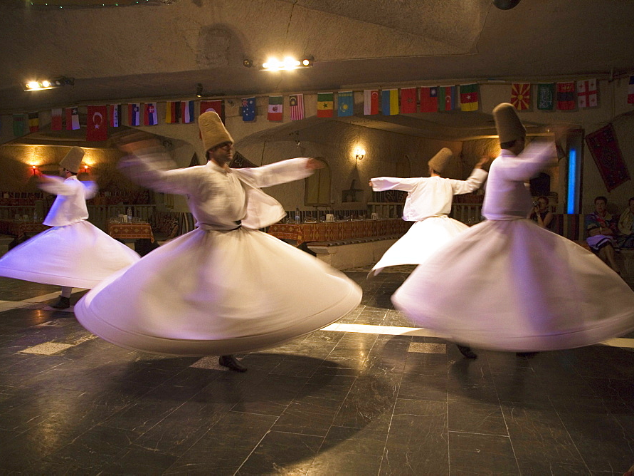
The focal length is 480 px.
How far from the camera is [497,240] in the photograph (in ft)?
11.1

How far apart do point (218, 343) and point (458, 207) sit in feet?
38.1

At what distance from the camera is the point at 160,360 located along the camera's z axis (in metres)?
3.84

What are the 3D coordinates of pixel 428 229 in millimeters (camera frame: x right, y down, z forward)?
(1197, -88, 5178)

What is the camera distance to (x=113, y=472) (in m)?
2.22

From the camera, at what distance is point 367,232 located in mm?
10412

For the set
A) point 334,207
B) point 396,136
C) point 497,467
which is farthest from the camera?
point 396,136

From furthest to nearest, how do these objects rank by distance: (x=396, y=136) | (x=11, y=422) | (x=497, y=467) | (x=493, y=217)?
(x=396, y=136) → (x=493, y=217) → (x=11, y=422) → (x=497, y=467)

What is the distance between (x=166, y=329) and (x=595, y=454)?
7.55 feet

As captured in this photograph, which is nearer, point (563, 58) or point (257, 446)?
point (257, 446)

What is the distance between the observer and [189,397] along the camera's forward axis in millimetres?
3081

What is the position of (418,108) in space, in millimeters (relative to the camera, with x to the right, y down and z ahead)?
(2220, -2821, 10479)

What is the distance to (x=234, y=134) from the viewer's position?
454 inches

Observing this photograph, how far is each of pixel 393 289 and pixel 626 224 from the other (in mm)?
4472

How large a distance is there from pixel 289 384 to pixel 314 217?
9.33 m

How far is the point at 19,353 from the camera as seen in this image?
13.3 ft

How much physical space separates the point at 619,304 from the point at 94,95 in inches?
478

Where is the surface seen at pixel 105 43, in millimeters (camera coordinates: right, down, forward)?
(-4258, -3906, 9593)

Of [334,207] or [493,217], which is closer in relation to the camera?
[493,217]

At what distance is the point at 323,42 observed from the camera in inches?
342

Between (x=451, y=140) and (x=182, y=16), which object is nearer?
(x=182, y=16)

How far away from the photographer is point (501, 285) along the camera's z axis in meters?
3.13

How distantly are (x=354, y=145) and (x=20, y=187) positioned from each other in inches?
488
